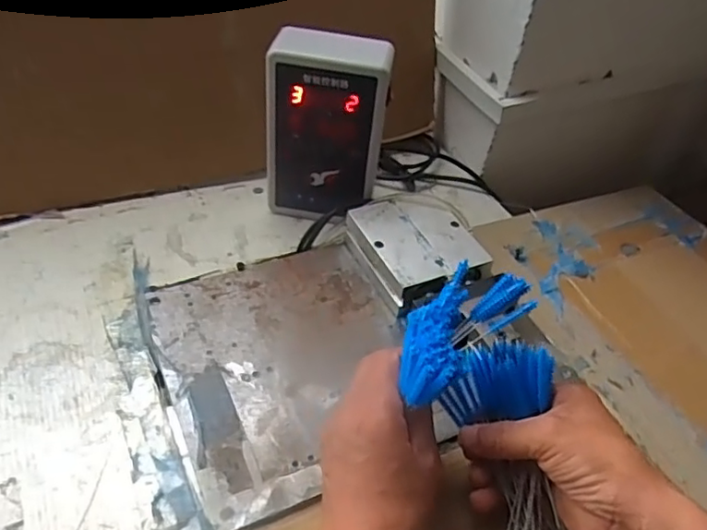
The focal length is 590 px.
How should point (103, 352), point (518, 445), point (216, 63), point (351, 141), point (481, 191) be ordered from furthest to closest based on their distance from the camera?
point (481, 191), point (216, 63), point (351, 141), point (103, 352), point (518, 445)

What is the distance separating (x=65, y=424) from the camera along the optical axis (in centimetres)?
43.6

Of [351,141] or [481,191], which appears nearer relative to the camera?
[351,141]

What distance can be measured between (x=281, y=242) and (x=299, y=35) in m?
0.20

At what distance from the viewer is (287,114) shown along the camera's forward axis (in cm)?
54.9

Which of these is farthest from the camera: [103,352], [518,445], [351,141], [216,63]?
[216,63]

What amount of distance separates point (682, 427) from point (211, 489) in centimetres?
37.3

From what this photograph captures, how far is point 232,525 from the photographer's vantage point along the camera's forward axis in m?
0.38

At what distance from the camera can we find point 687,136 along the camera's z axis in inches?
35.63

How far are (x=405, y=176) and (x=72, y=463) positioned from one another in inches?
17.80

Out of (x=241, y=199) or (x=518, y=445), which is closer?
(x=518, y=445)

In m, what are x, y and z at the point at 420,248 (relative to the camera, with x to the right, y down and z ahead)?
(0.061, -0.015, 0.539)

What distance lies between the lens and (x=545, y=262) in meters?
0.61

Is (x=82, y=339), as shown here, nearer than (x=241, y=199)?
Yes

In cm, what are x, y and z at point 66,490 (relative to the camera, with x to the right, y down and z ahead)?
(-19.4, 15.3, 40.0)

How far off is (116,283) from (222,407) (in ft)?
0.58

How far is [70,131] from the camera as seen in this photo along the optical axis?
583 millimetres

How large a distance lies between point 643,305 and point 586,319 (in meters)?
0.08

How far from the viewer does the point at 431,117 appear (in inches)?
29.18

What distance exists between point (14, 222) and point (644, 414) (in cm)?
60.9

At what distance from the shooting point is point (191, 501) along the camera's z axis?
40.1 centimetres

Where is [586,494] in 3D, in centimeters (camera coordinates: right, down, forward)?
(13.6, 13.4, 34.5)

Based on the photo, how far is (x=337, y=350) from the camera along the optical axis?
19.58 inches
